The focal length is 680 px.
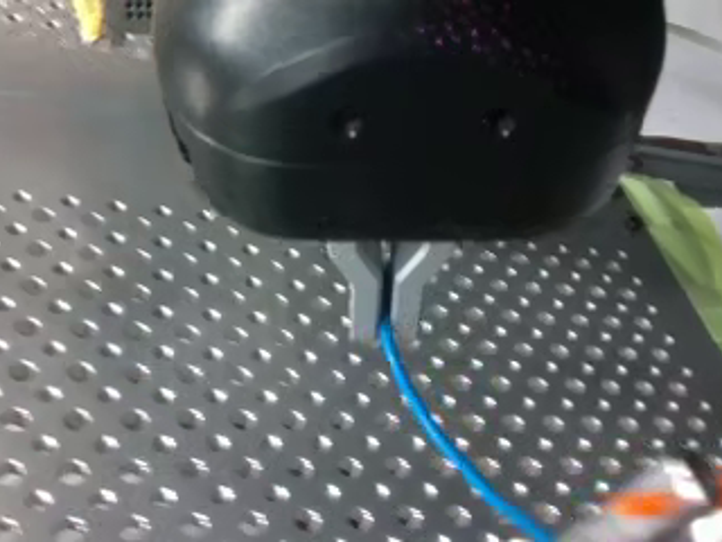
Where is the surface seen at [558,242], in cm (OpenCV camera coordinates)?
(11.2, -1.6, 39.6)

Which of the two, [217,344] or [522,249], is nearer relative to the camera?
[217,344]

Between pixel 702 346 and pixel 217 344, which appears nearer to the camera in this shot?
pixel 217 344

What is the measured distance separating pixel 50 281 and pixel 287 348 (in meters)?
0.10

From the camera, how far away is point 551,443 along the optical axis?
0.30 meters

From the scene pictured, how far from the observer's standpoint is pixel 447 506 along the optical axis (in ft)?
0.87

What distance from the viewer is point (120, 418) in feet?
0.81

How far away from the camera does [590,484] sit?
0.29 meters

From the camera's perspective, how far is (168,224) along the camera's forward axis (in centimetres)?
31.7

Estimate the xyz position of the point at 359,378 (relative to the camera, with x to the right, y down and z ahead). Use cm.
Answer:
(0.0, 4.6, 29.2)

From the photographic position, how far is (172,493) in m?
0.24

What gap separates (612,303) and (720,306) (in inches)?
2.98

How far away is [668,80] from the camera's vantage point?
594 mm

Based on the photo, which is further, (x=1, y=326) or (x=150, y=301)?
(x=150, y=301)

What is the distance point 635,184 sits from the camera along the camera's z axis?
45.6 centimetres

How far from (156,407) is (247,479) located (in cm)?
4.4

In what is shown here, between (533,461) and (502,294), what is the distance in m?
0.09

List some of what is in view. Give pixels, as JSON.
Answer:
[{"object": "blue cable", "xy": [436, 434]}]
